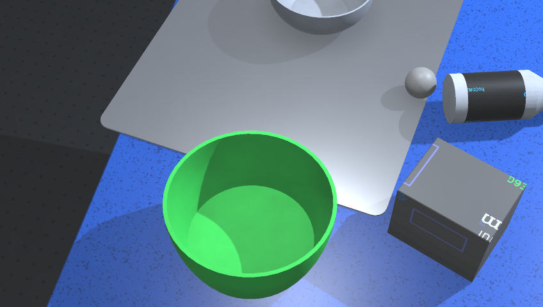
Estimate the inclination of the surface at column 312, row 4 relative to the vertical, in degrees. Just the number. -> 90
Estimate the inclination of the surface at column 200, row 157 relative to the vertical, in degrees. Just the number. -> 5
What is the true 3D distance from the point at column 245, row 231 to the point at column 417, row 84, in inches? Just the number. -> 11.4
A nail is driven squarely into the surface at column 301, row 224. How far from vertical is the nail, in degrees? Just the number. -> 0
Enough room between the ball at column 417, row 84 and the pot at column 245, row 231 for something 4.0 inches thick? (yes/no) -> yes
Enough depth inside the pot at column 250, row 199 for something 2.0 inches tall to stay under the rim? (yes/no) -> yes
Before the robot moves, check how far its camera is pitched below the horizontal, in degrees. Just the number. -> 54
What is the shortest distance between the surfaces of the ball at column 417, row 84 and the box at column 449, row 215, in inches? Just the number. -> 4.6
